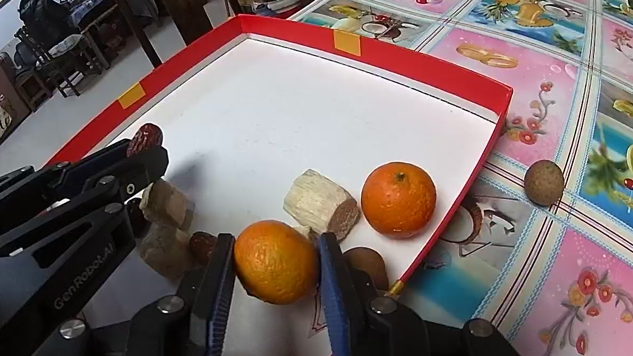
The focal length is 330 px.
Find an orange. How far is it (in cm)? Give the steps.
Location: (275, 258)
Edges: (235, 262), (317, 262)
Span in pixels = 317 − 235 = 82 px
Physical span ≈ 2.7 cm
Depth = focal length × physical span / span in pixels = 330 × 2.7 / 82 = 10.9 cm
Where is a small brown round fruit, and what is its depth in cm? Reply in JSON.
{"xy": [545, 179], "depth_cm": 11.4}
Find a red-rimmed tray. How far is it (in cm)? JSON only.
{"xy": [263, 102], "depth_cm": 23.6}
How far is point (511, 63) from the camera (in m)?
0.195
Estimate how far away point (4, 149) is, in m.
2.882
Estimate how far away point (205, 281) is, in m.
0.090
